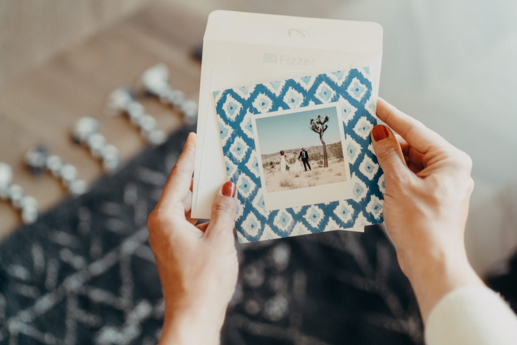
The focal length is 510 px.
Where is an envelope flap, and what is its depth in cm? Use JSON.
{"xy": [294, 31], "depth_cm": 44.9}
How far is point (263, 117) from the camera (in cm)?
45.2
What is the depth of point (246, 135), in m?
0.453
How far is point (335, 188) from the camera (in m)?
0.453
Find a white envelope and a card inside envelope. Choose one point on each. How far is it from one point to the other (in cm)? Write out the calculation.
White envelope: at (267, 63), depth ≈ 45.2 cm
Card inside envelope: at (291, 182), depth ≈ 45.2 cm
Difference in the image plane ≈ 10.7 cm
Depth difference = 45.2 − 45.2 = 0.0 cm
Straight-line distance = √(difference in the image plane² + depth difference²) = √(10.7² + 0.0²) = 10.7 cm
